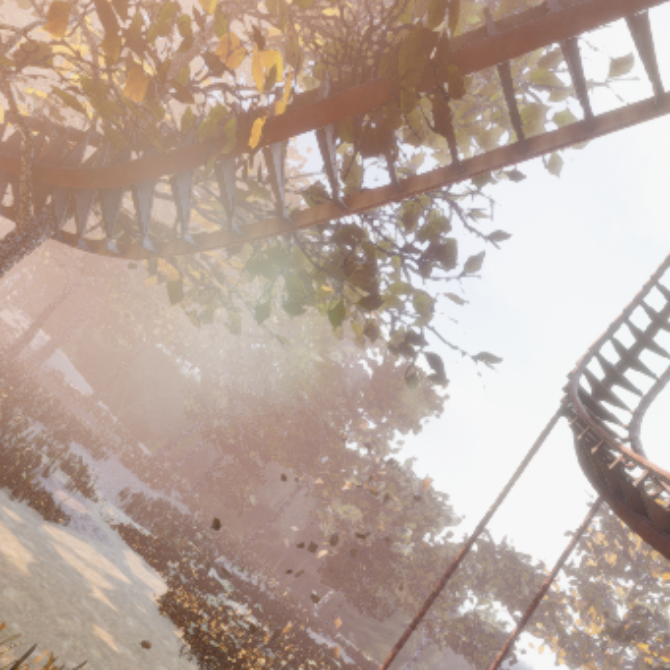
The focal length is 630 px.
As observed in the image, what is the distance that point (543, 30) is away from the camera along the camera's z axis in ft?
27.0

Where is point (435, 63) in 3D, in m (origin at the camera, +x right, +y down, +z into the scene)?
(1.28, -3.28, 7.91)

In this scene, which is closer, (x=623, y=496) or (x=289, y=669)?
(x=623, y=496)

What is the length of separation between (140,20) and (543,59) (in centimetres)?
880

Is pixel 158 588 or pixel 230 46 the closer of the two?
pixel 230 46

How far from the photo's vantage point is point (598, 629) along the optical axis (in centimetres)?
5819

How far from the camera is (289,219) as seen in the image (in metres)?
10.0

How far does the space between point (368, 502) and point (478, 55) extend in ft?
189

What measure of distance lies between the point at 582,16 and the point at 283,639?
3375 cm

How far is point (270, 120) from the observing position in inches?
378

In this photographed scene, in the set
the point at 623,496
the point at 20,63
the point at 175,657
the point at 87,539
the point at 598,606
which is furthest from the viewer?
the point at 598,606

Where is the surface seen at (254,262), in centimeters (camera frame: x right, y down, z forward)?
(-149, -136, 1262)

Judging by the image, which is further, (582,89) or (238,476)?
(238,476)

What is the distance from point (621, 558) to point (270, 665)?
51166 millimetres

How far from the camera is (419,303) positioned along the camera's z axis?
48.1 ft

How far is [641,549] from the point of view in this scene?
204ft

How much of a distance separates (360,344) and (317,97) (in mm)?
9435

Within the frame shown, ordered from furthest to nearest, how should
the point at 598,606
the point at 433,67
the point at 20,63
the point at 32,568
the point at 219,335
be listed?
1. the point at 219,335
2. the point at 598,606
3. the point at 32,568
4. the point at 20,63
5. the point at 433,67

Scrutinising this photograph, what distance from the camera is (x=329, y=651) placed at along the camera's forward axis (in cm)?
4277

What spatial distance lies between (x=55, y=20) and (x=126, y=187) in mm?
5017

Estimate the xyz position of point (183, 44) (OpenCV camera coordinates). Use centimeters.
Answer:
(-185, -363, 849)

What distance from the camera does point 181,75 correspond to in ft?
32.3

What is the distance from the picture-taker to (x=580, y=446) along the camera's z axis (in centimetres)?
1493
